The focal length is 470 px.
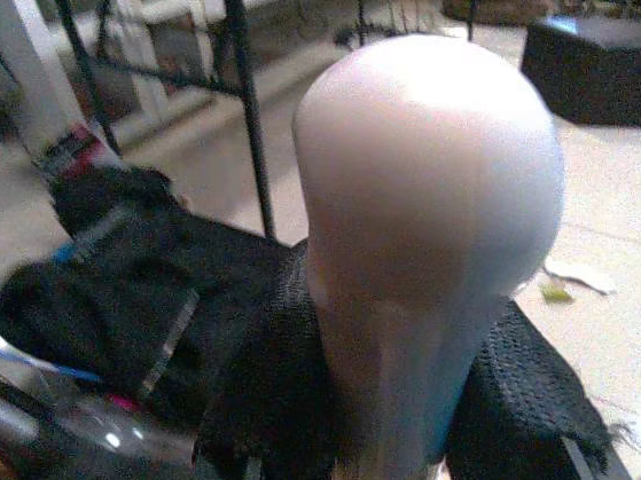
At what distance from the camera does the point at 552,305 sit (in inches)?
41.70

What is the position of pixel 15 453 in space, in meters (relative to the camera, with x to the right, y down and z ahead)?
(-0.332, 0.233, 0.529)

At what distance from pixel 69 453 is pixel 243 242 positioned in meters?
0.478

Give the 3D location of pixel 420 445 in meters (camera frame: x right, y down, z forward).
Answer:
(0.014, 0.029, 0.066)

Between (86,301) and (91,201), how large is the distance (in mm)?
415

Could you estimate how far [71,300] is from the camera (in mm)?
683

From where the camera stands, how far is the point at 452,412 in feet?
0.212

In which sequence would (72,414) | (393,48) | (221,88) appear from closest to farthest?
(393,48)
(72,414)
(221,88)

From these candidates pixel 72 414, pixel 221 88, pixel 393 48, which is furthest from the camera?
pixel 221 88

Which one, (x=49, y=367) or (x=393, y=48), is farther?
(x=49, y=367)

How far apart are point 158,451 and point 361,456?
65.4 cm

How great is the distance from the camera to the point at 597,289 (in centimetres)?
108.3

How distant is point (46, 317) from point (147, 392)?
0.184 meters

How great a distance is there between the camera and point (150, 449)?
0.625 metres

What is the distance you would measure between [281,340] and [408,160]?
2.8cm

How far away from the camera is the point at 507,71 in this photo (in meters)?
0.055

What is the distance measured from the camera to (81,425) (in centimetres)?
59.9

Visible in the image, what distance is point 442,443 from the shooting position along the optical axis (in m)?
0.069

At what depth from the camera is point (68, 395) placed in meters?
0.637

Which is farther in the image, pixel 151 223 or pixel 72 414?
pixel 151 223

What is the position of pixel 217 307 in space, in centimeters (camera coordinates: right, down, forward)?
(-16.3, 10.7, 75.3)

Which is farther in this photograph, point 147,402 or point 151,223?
point 151,223
